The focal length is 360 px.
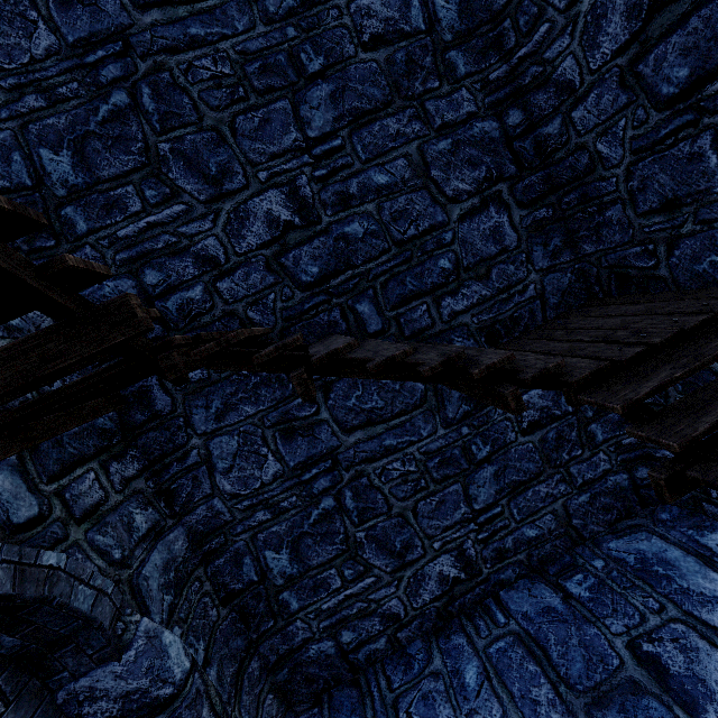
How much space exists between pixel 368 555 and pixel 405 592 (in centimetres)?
76

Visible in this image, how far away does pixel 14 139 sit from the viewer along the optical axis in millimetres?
3678

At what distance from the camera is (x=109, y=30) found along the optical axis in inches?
146

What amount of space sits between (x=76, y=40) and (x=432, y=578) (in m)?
7.42

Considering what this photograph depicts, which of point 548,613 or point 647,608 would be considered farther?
point 548,613

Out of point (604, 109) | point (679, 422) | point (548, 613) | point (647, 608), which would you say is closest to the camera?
point (679, 422)

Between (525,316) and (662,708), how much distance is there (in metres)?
4.03

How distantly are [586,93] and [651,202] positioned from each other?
131 centimetres

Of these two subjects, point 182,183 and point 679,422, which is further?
point 182,183

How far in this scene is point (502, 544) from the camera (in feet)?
16.2

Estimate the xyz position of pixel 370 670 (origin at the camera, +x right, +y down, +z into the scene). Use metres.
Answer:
(0.16, 4.14, 4.77)

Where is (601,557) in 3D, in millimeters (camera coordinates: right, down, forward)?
(3269, 2665, 4832)

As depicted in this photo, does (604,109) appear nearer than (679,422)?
No

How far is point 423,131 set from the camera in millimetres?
4289

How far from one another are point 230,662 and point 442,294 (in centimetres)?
489

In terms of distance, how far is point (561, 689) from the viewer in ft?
12.1

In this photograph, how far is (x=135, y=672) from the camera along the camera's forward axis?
2.74 metres

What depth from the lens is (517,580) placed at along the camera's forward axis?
504 centimetres

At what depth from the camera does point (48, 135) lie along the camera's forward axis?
12.2 feet

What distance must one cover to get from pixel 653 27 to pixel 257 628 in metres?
7.26

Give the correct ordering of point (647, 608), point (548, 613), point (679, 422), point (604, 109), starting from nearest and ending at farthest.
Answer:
point (679, 422), point (604, 109), point (647, 608), point (548, 613)

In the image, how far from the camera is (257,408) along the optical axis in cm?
429

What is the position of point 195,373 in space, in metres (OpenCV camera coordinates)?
(-1.88, 0.16, 4.14)
